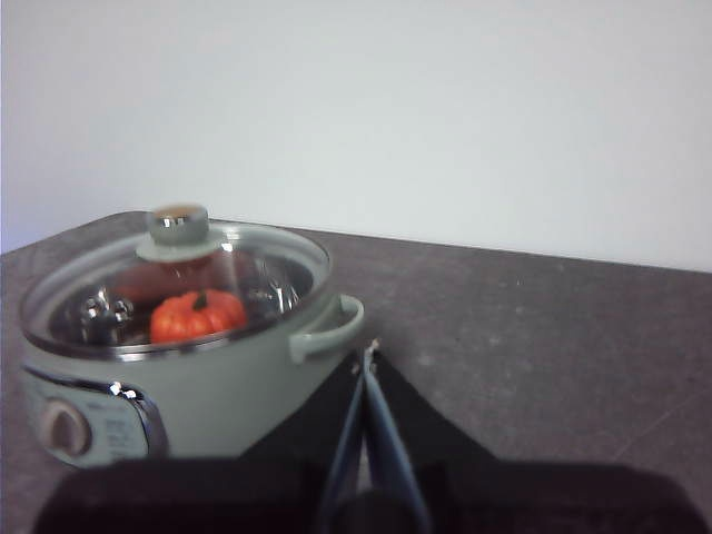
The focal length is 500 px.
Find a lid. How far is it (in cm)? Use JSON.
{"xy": [174, 299], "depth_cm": 43.4}
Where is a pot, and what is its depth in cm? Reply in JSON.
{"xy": [135, 375], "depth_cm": 30.7}
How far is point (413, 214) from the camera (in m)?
0.85
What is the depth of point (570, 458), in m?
0.40
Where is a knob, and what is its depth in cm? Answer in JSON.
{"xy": [65, 431], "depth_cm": 31.5}
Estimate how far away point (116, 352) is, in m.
0.31
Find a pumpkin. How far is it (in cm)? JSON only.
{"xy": [196, 314], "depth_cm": 42.0}
